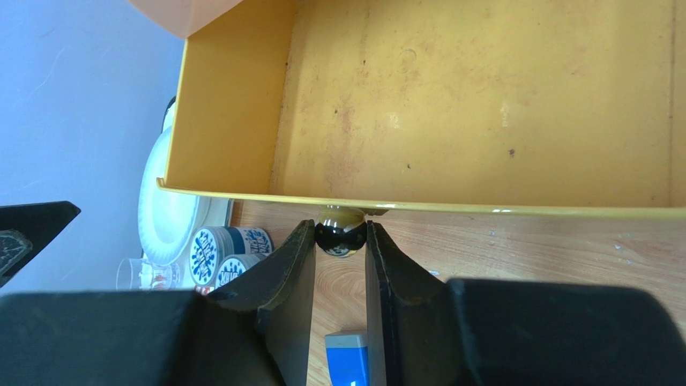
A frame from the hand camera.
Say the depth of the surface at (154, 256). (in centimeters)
51 cm
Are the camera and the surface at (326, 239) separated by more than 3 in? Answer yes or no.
Yes
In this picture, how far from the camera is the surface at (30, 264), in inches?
21 in
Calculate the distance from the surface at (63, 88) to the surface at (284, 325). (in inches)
25 in
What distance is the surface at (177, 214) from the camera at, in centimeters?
55 cm
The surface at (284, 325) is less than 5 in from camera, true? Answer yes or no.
Yes
